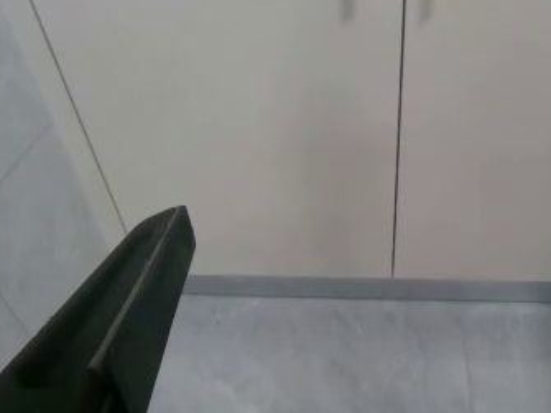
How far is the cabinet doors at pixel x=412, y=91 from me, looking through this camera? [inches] It's roughly 25.3 in from the lens.
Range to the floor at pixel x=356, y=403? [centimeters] Depth: 82.7 cm.
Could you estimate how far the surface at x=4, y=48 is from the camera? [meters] 0.663 m or so.
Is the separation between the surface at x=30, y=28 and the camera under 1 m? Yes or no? yes
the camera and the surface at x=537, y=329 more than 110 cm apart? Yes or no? no
